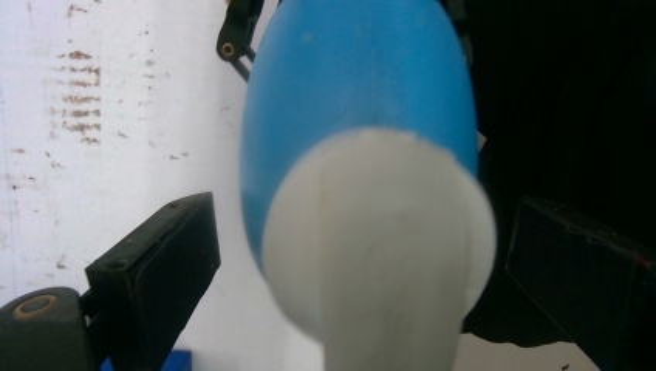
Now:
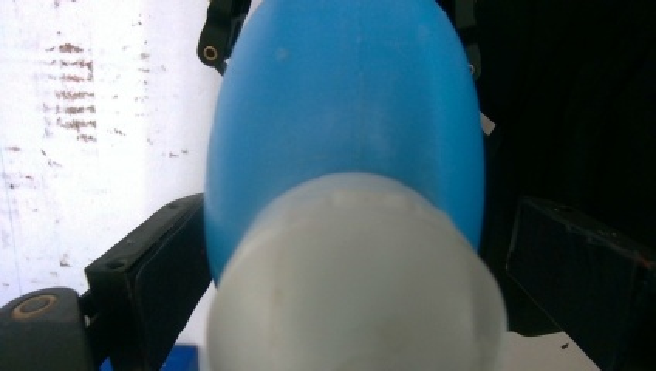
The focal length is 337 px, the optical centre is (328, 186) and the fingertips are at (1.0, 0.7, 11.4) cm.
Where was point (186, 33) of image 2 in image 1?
[190, 42]
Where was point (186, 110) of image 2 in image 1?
[187, 114]
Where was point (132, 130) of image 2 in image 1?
[135, 133]
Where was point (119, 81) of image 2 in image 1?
[125, 86]
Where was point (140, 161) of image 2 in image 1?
[141, 163]
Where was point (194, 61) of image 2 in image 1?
[197, 67]
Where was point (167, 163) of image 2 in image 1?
[168, 165]
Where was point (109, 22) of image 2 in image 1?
[117, 31]
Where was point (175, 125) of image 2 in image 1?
[177, 129]
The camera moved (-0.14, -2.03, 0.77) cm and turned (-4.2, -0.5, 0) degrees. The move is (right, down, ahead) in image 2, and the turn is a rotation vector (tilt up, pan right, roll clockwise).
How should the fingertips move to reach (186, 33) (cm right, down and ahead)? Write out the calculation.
In image 1: (190, 42)
Lens distortion: small
Corrected for the turn = (190, 42) rotated by (4.2, 0.5, 0) degrees = (189, 12)
Shift in y = 12 - 33 = -21 px
Pixels from centre = 12 - 186 = -174 px
Depth = (focal length × move down - pixels from centre × move ahead) / shift = (337 × (-2.03) - (-174) × 0.77) / (-21) = (-684.11 - (-133.98)) / (-21) = -550.13 / (-21) = 26.2 cm
Right of the camera = (x - centre x) × depth / focal length = (186 - 328) × 26.2 / 337 = -11.0 cm
Down from the camera = (y - centre y) × depth / focal length = (33 - 186) × 26.2 / 337 = -11.9 cm
Offset = (right, down, depth) - fingertips = (-11.0, -11.9, 26.2) - (1.0, 0.7, 11.4) = (-12.0, -12.6, 14.8) cm
Would the fingertips close on that exact spot? no
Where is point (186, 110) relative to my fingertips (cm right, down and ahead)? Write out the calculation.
In image 1: (187, 114)
Lens distortion: small
Corrected for the turn = (187, 114) rotated by (4.2, 0.5, 0) degrees = (188, 88)
Shift in y = 88 - 110 = -22 px
Pixels from centre = 88 - 186 = -98 px
Depth = (focal length × move down - pixels from centre × move ahead) / shift = (337 × (-2.03) - (-98) × 0.77) / (-22) = (-684.11 - (-75.46)) / (-22) = -608.65 / (-22) = 27.7 cm
Right of the camera = (x - centre x) × depth / focal length = (186 - 328) × 27.7 / 337 = -11.7 cm
Down from the camera = (y - centre y) × depth / focal length = (110 - 186) × 27.7 / 337 = -6.2 cm
Offset = (right, down, depth) - fingertips = (-11.7, -6.2, 27.7) - (1.0, 0.7, 11.4) = (-12.7, -6.9, 16.3) cm
Would the fingertips close on that exact spot? no
